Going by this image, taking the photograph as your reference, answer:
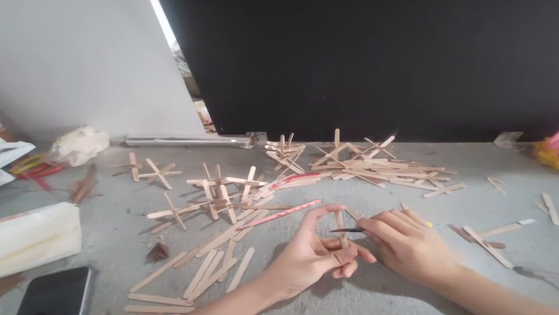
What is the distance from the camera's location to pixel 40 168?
623 mm

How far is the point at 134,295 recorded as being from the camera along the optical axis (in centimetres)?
32.6

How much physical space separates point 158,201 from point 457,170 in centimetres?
59.6

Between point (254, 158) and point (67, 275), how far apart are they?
47.1 cm

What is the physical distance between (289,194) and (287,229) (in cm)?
9.9

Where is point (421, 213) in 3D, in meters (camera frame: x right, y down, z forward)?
(0.242, 0.126, 0.410)

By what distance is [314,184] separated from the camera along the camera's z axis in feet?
1.64

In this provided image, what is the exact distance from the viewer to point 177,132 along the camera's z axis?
2.155 ft

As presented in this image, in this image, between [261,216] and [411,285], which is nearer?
[411,285]

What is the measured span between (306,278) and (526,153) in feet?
2.01

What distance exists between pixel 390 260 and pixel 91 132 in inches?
27.79

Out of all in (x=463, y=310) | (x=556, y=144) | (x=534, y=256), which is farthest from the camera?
(x=556, y=144)

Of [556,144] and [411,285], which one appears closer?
[411,285]

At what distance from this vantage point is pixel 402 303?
0.28 metres

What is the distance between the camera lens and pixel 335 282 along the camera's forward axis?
312 millimetres

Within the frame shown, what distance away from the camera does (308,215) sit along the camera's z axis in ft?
1.08

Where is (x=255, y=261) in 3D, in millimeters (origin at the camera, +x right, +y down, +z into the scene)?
(-35, 204, 356)

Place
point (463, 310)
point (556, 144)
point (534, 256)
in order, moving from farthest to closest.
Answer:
1. point (556, 144)
2. point (534, 256)
3. point (463, 310)

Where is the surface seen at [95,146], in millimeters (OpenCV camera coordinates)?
(-423, -27, 655)

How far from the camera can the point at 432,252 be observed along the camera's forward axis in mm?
268

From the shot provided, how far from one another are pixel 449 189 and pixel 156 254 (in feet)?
1.71

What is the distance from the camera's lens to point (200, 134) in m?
0.65
